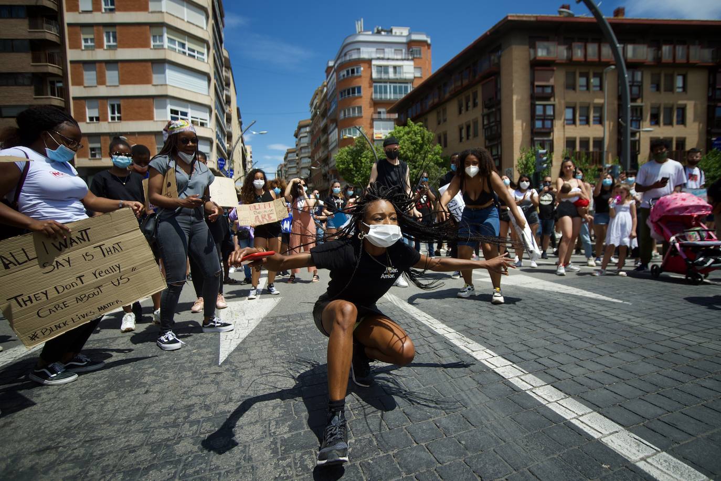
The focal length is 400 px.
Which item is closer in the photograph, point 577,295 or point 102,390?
point 102,390

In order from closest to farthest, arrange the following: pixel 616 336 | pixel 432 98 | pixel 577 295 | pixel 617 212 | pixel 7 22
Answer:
1. pixel 616 336
2. pixel 577 295
3. pixel 617 212
4. pixel 7 22
5. pixel 432 98

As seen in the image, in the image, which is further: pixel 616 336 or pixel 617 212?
pixel 617 212

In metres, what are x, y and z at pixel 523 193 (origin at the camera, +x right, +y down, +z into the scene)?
(4.00, -1.15, 9.85)

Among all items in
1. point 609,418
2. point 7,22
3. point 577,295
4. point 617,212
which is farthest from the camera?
point 7,22

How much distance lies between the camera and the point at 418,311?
4930 millimetres

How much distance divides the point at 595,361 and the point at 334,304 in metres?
2.19

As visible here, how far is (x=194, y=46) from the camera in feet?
128

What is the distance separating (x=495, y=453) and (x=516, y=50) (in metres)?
43.7

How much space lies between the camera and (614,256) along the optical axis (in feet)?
33.9

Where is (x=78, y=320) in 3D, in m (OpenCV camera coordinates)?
(-2.11, 0.60, 3.01)

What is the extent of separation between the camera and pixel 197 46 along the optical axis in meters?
39.2

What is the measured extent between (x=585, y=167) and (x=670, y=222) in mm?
35285

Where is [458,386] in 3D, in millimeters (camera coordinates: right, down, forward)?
(677, 1011, 2779)

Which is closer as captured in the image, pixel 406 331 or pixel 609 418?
pixel 609 418

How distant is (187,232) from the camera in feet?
13.0

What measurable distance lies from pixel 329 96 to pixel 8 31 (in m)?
51.3

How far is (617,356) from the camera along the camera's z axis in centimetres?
324

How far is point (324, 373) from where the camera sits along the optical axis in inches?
124

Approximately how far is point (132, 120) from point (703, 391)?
141ft

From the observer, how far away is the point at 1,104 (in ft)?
121

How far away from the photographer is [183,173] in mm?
3924

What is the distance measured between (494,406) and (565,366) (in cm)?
93
